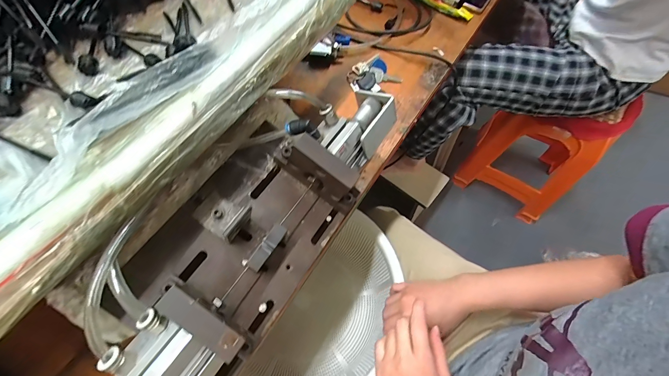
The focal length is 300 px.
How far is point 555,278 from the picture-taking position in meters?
0.366

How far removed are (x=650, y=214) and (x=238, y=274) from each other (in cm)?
42.1

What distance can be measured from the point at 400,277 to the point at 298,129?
338mm

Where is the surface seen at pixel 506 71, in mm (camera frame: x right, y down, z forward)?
(361, -244, 630)

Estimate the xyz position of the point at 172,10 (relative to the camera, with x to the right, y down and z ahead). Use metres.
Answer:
(-0.176, -0.193, 0.325)

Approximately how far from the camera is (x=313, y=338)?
2.024 feet

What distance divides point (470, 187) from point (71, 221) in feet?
4.070

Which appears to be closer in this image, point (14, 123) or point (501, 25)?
point (14, 123)

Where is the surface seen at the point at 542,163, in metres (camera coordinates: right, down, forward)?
(0.921, -0.110, 1.327)

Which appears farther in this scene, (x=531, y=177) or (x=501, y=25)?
(x=531, y=177)

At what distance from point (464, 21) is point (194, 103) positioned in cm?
54.4

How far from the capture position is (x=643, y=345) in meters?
0.197

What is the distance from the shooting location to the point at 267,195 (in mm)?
337

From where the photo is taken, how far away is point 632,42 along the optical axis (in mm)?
618

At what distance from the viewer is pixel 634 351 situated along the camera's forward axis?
19.9 centimetres

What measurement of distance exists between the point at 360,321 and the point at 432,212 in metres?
0.832

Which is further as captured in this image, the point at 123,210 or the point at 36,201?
the point at 123,210

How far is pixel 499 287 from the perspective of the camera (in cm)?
38.6

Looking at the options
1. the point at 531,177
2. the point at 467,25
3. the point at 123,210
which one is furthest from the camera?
the point at 531,177

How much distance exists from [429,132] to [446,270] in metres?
0.385

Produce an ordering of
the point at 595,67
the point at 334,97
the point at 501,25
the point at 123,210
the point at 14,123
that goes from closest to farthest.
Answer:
the point at 123,210 → the point at 14,123 → the point at 334,97 → the point at 595,67 → the point at 501,25

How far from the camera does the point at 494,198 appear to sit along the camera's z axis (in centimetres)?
121.6

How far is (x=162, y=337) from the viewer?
23.1 cm
